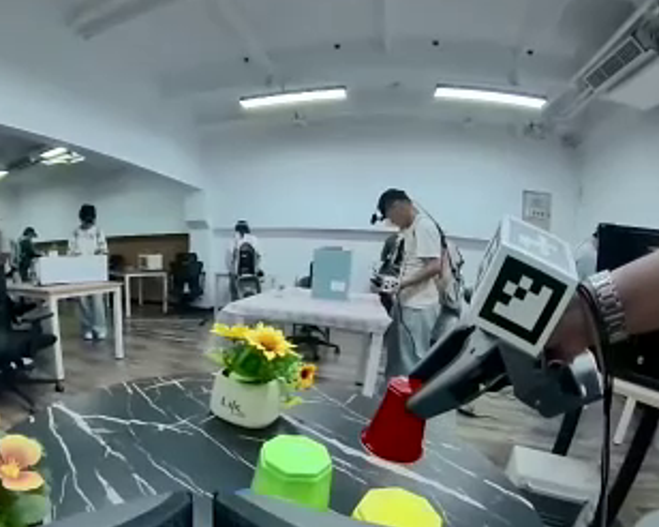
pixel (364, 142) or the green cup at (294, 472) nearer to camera green cup at (294, 472)
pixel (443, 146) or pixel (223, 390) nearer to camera pixel (223, 390)
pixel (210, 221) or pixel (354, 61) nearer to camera pixel (354, 61)
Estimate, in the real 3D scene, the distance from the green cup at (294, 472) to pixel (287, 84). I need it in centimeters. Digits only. 502
